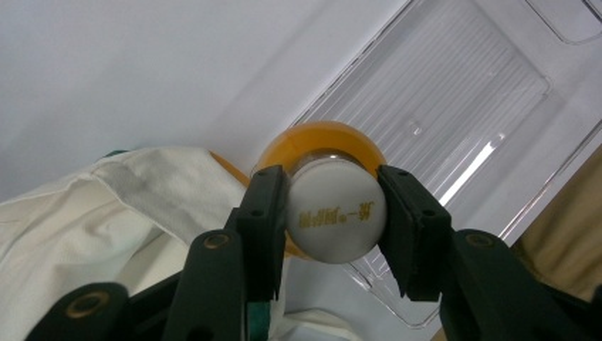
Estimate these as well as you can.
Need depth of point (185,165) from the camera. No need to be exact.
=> Its depth is about 183 mm.
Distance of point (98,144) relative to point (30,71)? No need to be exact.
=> It comes to 75 mm.
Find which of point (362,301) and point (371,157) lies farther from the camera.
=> Point (362,301) is deeper.
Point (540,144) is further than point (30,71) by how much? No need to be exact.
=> My estimate is 49 mm.
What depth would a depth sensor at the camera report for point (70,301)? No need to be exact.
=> Roughly 55 mm.
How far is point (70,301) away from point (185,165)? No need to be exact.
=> It's about 134 mm.
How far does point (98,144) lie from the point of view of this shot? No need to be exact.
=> I'd estimate 249 mm.
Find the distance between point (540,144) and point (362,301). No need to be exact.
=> That's roughly 224 mm.
